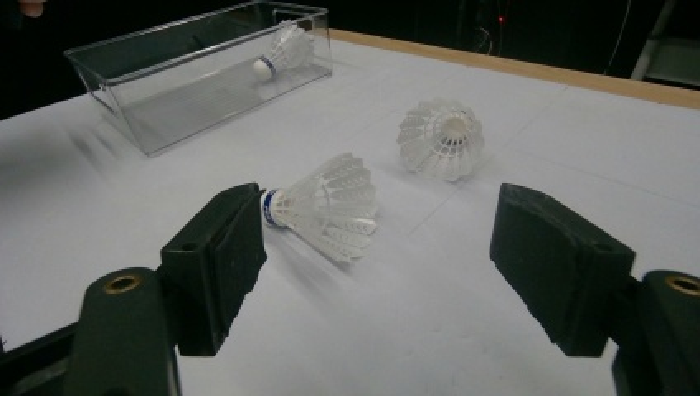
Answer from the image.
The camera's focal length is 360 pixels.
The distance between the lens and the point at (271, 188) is 11 inches.
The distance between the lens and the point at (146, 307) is 2 inches.
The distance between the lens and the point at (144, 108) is 13 inches.
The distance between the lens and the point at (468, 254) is 9 inches.
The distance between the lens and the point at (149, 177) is 12 inches.
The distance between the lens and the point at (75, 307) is 8 inches.
